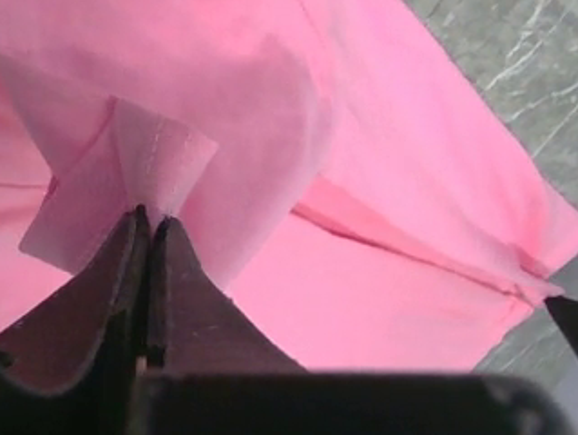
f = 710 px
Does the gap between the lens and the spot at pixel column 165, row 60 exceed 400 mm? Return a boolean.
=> false
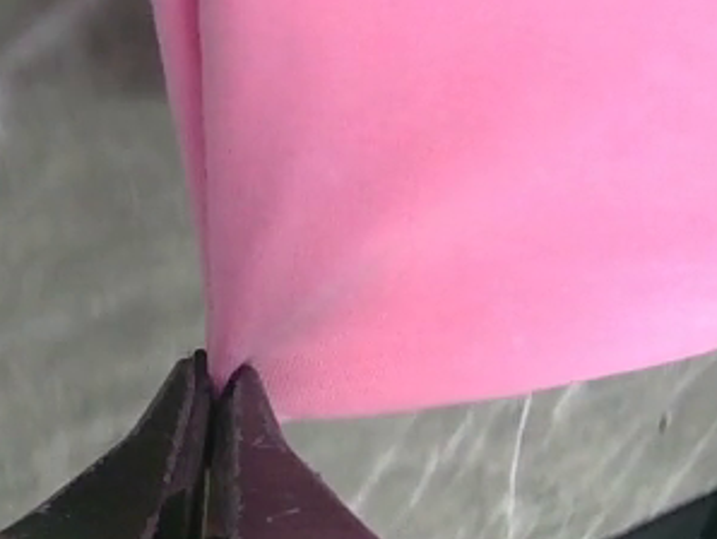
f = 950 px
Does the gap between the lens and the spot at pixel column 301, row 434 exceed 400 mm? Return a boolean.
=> false
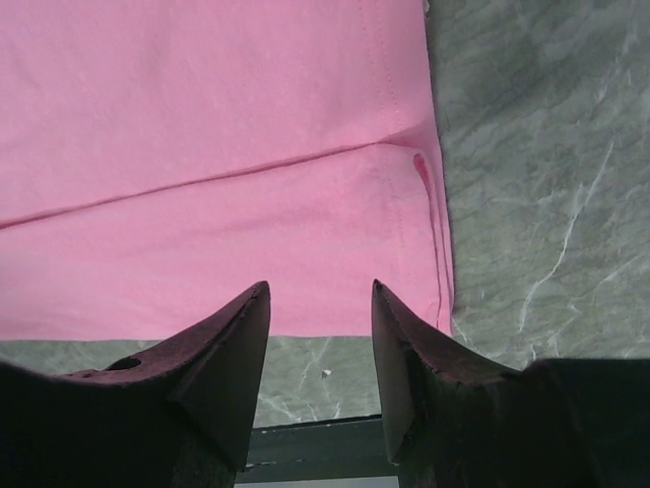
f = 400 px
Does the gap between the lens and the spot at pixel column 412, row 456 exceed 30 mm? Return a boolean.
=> true
